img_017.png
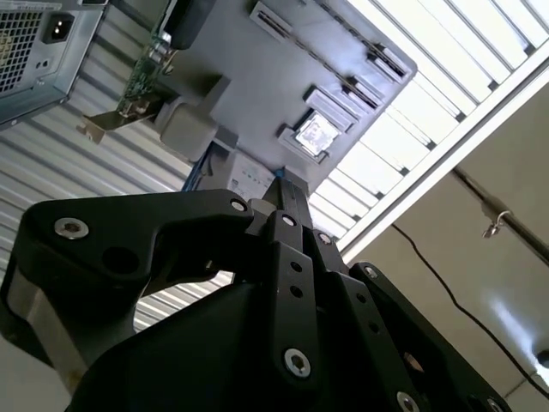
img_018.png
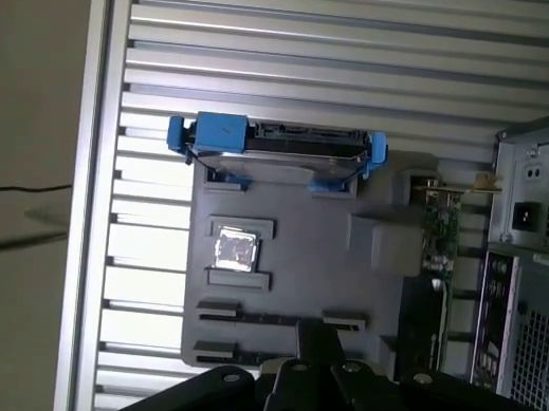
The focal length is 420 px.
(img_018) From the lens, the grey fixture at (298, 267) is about 37.2 cm away.
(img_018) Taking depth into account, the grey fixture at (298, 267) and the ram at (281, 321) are 5.0 cm apart.
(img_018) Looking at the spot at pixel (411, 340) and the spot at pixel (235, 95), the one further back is the spot at pixel (235, 95).
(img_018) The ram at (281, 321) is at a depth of 36.6 cm.
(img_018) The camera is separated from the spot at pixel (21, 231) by 121.9 cm.
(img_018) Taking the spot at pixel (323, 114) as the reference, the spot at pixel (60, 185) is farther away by 82.9 cm.
